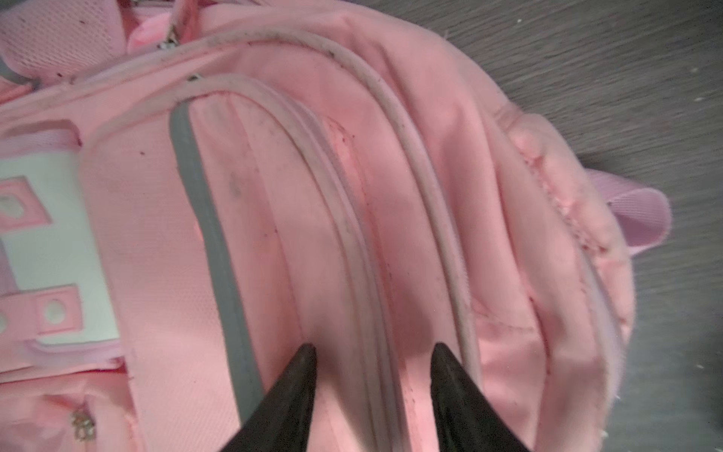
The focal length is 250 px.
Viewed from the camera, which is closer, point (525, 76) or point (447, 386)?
point (447, 386)

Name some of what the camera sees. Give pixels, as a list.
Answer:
- pink bag [274,234]

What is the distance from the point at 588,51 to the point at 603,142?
0.05 metres

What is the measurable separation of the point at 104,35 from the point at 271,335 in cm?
19.0

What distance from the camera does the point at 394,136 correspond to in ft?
0.30

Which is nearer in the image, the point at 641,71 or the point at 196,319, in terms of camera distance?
the point at 196,319

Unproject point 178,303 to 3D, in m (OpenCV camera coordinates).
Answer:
(-0.088, 0.038, 0.116)

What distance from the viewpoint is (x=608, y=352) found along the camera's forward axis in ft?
0.27

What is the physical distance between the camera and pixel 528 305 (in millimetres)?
93

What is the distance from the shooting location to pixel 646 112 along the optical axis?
0.449 ft

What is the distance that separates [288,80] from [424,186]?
2.55 inches

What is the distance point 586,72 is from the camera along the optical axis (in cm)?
14.0

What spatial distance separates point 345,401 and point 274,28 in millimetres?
131

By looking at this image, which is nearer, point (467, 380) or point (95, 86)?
point (467, 380)

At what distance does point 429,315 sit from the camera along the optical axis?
3.71 inches

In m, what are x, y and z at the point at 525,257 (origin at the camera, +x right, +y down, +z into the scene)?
(0.055, 0.014, 0.089)

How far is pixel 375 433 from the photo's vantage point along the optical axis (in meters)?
0.08

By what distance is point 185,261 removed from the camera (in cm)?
11.2
